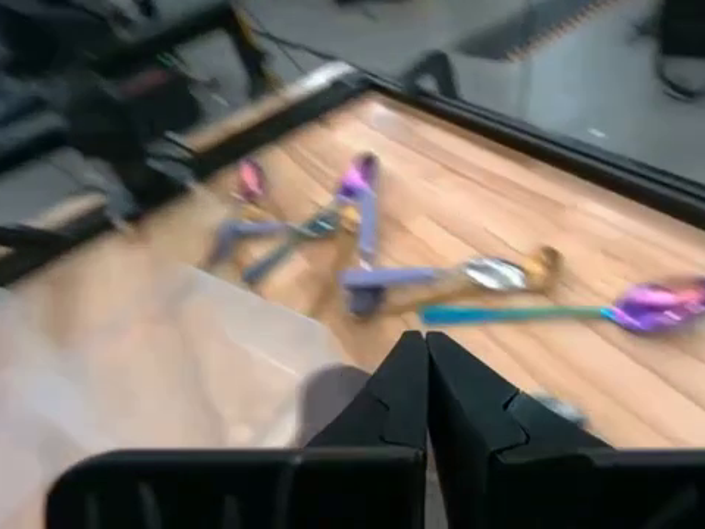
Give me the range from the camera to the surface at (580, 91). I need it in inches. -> 83.8 inches
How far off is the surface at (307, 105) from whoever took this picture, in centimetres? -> 74.6 centimetres
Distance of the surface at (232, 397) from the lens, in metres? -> 0.387 metres
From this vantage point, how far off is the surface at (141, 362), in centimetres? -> 45.4 centimetres
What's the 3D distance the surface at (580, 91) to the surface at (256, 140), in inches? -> 76.8 inches
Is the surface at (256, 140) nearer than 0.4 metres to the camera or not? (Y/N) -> N
